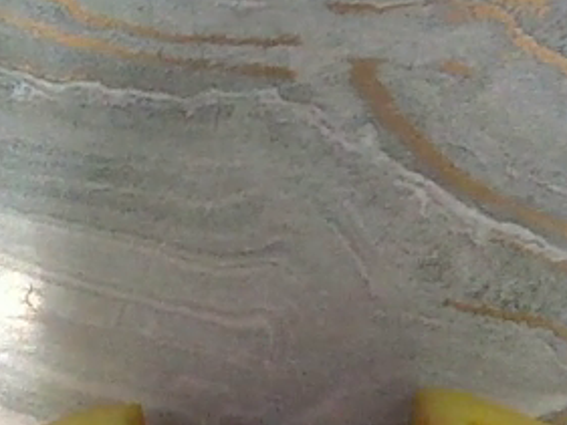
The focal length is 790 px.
Input: How far is the spot at [206, 152] from me, looking through this camera?
Output: 8.6 cm.
Input: How far into the scene is the spot at [305, 297], counting from the camera?
Output: 9.2 cm.
Input: What's the distance to the spot at [229, 264] from the camera position?
Output: 9.0 cm.
Input: In this picture, how far from the camera is the spot at [319, 359]?
Output: 9.5 cm.
Input: What's the z-distance of the spot at [241, 214] from the camera?
Output: 8.8 cm.
Input: Give me the depth of the spot at [549, 297].
Output: 9.1 cm.
Input: Give the depth of the spot at [109, 144] relative to the camera.
Output: 8.6 cm.
